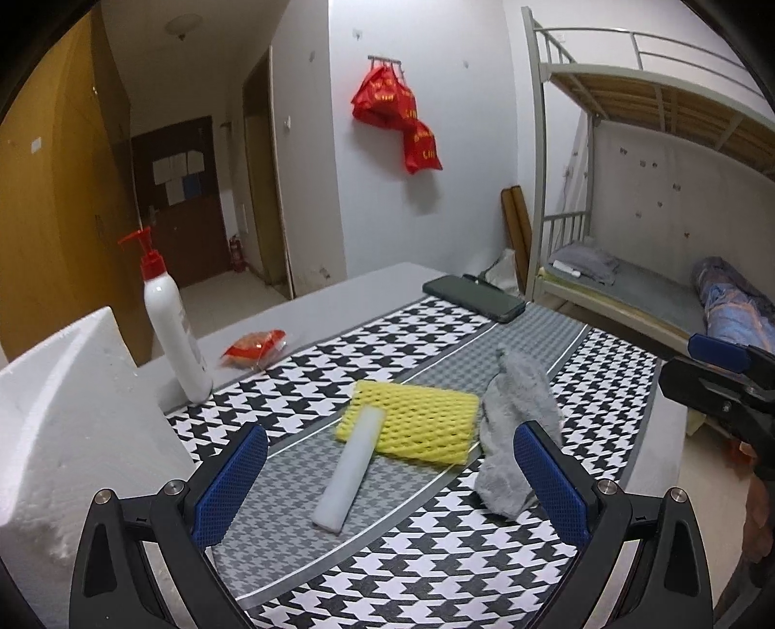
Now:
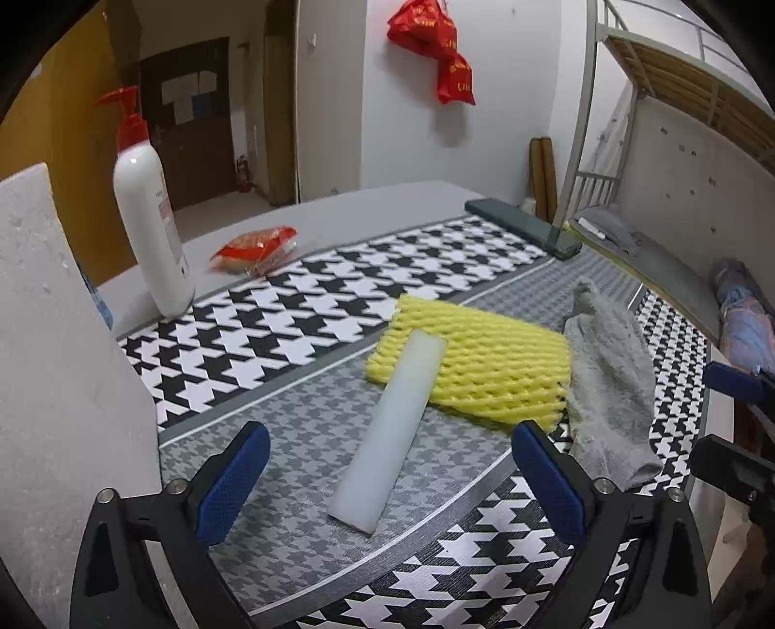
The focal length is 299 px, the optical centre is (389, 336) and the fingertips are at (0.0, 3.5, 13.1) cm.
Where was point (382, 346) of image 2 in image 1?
[346, 417]
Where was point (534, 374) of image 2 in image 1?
[444, 426]
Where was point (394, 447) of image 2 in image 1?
[349, 479]
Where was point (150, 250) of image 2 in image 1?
[177, 354]
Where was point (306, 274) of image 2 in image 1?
[295, 367]
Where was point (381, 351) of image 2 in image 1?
[345, 420]
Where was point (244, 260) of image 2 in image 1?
[247, 358]
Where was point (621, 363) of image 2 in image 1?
[527, 407]
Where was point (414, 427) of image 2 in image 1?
[364, 466]
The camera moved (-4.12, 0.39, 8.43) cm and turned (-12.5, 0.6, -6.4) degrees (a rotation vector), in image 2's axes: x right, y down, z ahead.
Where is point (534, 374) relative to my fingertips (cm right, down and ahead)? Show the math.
In image 1: (444, 426)
Lens distortion: too large to triangulate
Depth ≈ 14.0 cm
Right of the camera ≈ 7.4 cm
Down from the camera ≈ 1.9 cm
Offset = (right, down, depth) - fingertips = (7.4, 1.9, 14.0) - (0.0, 3.5, 13.1) = (7.4, -1.6, 0.9) cm
If I closed now, would that point be between the fingertips? no
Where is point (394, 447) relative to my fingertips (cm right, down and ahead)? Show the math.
In image 1: (349, 479)
Lens distortion: too large to triangulate
Depth ≈ 13.0 cm
Right of the camera ≈ 0.2 cm
Down from the camera ≈ 5.0 cm
Offset = (right, down, depth) - fingertips = (0.2, 5.0, 13.0) - (0.0, 3.5, 13.1) = (0.2, 1.5, -0.1) cm
If I closed now, would that point be between the fingertips? maybe
